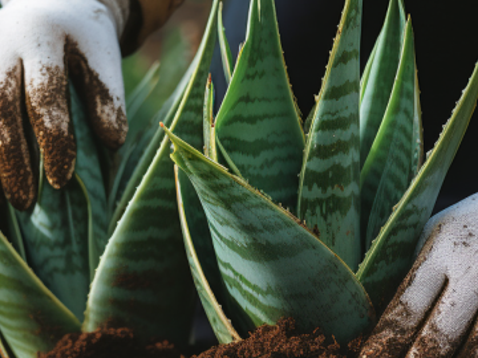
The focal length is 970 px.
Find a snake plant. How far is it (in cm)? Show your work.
Pixel: (86, 227)
Opposite edges: (3, 354), (214, 0)
Size in the image = √((214 - 3)² + (354 - 0)²) = 412 px
Real size ≈ 30.7 cm
Depth = focal length · real size / size in the image = 970 · 30.7 / 412 = 72.3 cm
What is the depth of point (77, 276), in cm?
74.2
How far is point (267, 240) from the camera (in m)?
0.59
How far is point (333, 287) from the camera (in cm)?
61.9
